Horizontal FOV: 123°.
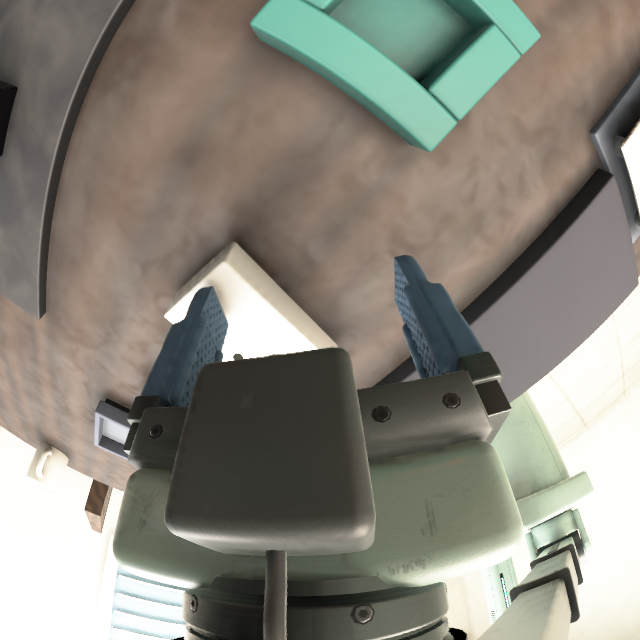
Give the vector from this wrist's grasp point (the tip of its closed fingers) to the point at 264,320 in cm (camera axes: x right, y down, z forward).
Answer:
(-2.5, 1.5, 1.7)

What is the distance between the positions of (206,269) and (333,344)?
105 mm

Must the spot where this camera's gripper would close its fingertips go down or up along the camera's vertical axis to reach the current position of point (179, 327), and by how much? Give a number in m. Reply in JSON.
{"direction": "down", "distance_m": 0.018}

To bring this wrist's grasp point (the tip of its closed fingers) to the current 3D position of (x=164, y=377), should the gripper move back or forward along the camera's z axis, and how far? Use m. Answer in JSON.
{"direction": "back", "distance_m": 0.057}

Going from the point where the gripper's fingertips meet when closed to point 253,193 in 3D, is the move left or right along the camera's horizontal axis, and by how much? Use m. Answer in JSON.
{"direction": "left", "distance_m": 0.029}

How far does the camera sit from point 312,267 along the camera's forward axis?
0.608ft

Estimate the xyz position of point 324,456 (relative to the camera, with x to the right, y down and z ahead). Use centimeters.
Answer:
(0.1, 1.9, 3.9)

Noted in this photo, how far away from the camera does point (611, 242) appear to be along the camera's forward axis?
5.99 inches

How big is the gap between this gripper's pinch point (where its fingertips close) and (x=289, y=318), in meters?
0.029

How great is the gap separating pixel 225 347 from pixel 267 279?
5.2 centimetres

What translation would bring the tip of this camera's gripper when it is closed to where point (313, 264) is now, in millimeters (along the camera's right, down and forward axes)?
(4, -20, 27)

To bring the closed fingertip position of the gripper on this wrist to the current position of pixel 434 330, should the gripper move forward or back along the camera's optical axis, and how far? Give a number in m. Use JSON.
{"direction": "back", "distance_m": 0.057}

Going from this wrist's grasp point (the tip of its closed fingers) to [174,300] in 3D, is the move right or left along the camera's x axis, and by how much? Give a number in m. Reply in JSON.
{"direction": "left", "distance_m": 0.085}

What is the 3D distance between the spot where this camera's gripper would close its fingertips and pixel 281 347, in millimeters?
48

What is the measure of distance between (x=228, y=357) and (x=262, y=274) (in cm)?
6.1

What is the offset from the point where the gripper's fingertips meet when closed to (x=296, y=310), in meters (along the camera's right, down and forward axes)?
(-0.008, 0.009, 0.037)

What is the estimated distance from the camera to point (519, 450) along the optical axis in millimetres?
707

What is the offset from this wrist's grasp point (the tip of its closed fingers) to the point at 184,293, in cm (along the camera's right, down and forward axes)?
(-7.3, -0.1, 0.8)

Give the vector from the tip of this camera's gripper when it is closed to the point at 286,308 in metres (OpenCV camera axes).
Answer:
(-0.013, 0.008, 0.026)

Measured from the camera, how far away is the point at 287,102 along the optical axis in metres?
0.123
